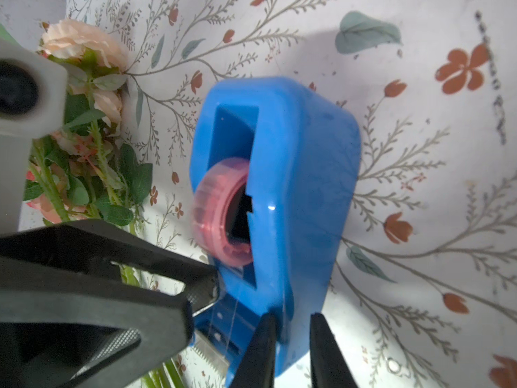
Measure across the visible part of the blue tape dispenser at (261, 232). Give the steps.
True size ≈ 6.2 cm
Edges: (192, 221), (338, 245)
Size in pixels = √((338 - 192)² + (245 - 221)²) = 148 px
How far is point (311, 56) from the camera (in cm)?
12.2
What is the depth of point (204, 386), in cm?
16.7
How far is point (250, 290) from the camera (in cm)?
9.5
